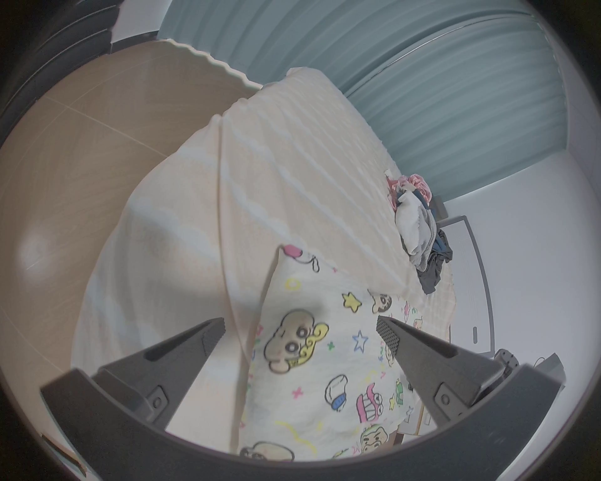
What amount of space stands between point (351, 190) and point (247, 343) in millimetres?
314

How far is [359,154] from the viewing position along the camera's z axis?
1.500ft

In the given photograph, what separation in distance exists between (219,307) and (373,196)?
1.404ft

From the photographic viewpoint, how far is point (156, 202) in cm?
10.1

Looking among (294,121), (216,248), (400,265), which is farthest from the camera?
(400,265)

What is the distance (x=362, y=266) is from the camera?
0.849 ft

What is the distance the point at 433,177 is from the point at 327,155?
1.84m

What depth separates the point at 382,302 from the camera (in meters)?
0.16

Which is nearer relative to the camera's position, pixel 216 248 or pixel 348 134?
pixel 216 248

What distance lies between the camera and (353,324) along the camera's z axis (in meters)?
0.14

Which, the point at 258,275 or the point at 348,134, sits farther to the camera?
the point at 348,134

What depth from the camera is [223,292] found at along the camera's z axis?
0.11 meters

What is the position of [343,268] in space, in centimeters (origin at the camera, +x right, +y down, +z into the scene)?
(6.1, 4.0, 22.3)

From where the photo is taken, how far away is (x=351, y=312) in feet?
0.45

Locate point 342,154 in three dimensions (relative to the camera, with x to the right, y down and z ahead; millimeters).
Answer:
(104, -210, 362)

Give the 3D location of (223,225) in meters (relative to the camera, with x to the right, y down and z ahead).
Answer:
(-0.063, -0.012, 0.127)

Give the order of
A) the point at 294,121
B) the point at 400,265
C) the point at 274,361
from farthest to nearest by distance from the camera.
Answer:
1. the point at 400,265
2. the point at 294,121
3. the point at 274,361

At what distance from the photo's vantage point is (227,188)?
0.465 ft

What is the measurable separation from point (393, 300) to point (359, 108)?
1.43 meters

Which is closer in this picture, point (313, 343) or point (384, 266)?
point (313, 343)

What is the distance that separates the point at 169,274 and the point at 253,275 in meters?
0.06

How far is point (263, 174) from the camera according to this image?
179 millimetres

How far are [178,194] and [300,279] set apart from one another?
0.13 meters
